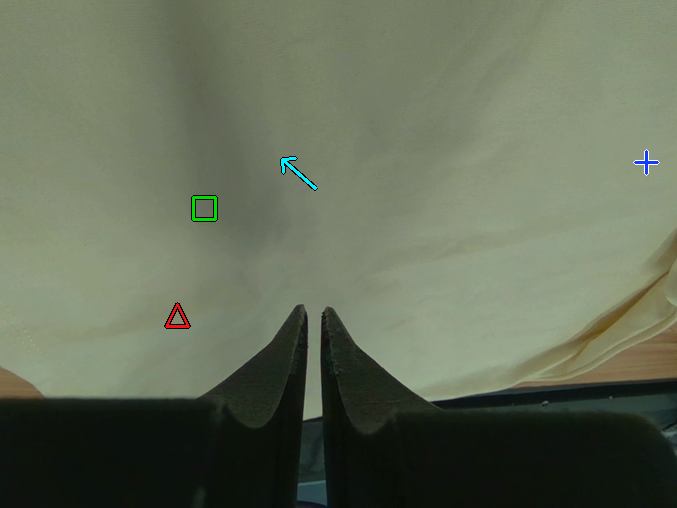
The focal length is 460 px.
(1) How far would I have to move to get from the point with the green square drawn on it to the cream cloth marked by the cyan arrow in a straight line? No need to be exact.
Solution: About 32 millimeters.
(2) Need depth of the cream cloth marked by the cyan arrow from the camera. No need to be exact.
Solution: I'd say 144 millimeters.
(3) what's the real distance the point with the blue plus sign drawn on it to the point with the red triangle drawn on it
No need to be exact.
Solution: Around 198 millimeters, point to point.
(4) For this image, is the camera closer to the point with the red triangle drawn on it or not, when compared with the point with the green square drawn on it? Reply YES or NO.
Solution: NO
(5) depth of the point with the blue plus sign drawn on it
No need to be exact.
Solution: I'd estimate 183 millimeters.
